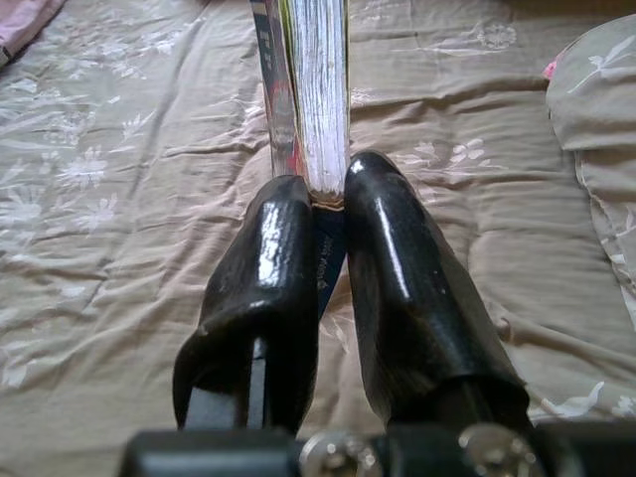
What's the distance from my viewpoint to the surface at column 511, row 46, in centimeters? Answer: around 61.5 cm
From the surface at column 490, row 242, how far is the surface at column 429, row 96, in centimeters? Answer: around 25.9 cm
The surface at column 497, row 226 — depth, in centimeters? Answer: around 44.1 cm
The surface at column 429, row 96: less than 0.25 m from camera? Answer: no
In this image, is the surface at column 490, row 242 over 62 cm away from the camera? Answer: no
